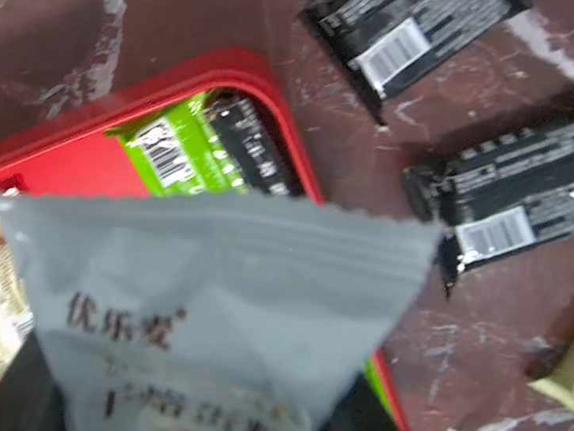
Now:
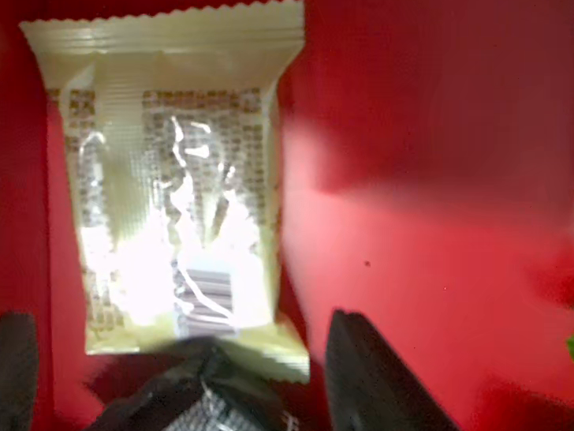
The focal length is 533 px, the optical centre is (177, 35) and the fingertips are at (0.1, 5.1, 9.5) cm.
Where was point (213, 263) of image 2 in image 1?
[26, 315]
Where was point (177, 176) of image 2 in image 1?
out of view
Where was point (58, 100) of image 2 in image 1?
out of view
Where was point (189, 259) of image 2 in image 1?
[17, 318]
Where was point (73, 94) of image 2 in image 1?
out of view
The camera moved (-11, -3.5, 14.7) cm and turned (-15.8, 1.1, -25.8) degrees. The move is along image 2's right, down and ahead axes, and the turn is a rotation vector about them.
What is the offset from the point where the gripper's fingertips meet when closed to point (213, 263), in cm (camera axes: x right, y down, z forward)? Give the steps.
Match in image 1: (26, 315)
Lens distortion: small
With the camera's turn undone = (26, 315) rotated by (15.8, -1.1, 25.8) degrees = (-41, 67)
Shift in x = -41 − 213 = -254 px
Pixels from centre = -41 − 177 = -218 px
Depth = (focal length × move right − pixels from centre × move ahead) ÷ shift = (533 × (-11) − (-218) × 14.7) ÷ (-254) = (-5863 − (-3204.6)) ÷ (-254) = -2658.4 ÷ (-254) = 10.5 cm
Right of the camera ≈ 0.7 cm
Down from the camera ≈ 4.2 cm
From the fingertips = (right, down, depth) − fingertips = (0.7, 4.2, 10.5) − (0.1, 5.1, 9.5) = (0.6, -0.9, 1.0) cm
Is that point where the fingertips would close? maybe
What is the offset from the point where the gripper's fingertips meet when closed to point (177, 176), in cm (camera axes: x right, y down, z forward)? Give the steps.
Match in image 1: out of view, so can't triangulate
Estimated depth ≈ 10.8 cm
Right of the camera ≈ 0.0 cm
Down from the camera ≈ 2.7 cm
From the fingertips = (right, down, depth) − fingertips = (0.0, 2.7, 10.8) − (0.1, 5.1, 9.5) = (-0.1, -2.4, 1.3) cm
Is that point where the fingertips would close? no
